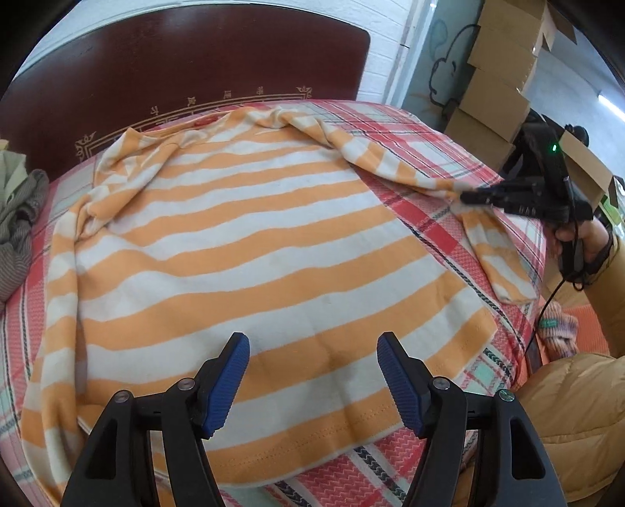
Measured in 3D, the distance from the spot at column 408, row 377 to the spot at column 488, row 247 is 25.0 cm.
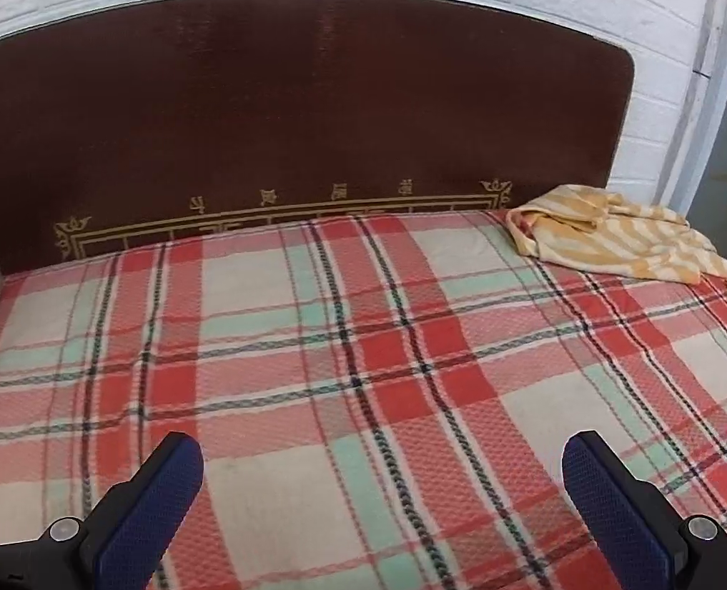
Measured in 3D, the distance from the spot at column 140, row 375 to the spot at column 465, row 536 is 24.5 cm.
